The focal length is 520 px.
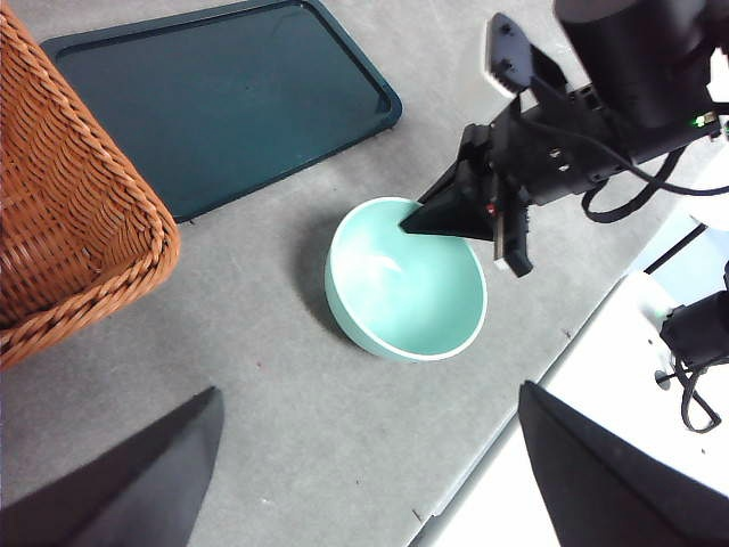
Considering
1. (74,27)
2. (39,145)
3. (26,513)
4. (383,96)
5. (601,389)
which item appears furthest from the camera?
(383,96)

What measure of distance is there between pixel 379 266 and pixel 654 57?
23.4 centimetres

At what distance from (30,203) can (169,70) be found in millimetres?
156

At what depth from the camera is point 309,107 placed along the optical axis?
1.476 ft

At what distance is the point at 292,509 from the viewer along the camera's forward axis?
0.308 m

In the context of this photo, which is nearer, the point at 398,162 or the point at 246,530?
the point at 246,530

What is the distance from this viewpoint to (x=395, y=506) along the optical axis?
1.099ft

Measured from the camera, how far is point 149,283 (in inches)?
10.55

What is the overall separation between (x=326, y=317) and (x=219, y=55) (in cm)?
24.1

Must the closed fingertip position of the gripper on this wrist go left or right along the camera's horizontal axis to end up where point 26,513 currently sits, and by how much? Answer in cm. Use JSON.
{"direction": "left", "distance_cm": 5.0}

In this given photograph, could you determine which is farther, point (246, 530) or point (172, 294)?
point (172, 294)

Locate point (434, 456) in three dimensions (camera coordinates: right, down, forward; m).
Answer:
(0.043, 0.127, 0.362)

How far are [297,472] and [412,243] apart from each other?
0.188 meters

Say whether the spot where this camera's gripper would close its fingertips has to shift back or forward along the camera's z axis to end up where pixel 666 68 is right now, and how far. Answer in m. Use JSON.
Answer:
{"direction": "forward", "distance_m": 0.120}

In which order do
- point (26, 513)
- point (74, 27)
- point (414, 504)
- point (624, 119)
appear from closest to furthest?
point (26, 513) → point (624, 119) → point (414, 504) → point (74, 27)

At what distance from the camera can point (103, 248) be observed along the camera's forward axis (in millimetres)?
307

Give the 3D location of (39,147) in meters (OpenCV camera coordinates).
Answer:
(-0.197, -0.075, 0.306)

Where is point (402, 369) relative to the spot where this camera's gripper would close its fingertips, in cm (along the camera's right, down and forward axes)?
(2.1, 4.1, 25.9)

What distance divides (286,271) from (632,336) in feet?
1.124

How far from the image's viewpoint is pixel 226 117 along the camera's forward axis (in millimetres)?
408

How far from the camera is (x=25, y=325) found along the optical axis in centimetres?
23.5

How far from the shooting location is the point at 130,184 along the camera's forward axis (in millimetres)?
285

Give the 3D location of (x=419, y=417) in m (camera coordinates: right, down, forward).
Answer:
(0.033, 0.103, 0.370)

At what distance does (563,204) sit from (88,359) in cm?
45.9

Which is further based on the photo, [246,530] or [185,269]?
[185,269]

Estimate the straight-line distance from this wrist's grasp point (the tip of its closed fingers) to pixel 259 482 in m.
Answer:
0.218

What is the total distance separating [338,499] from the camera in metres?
0.322
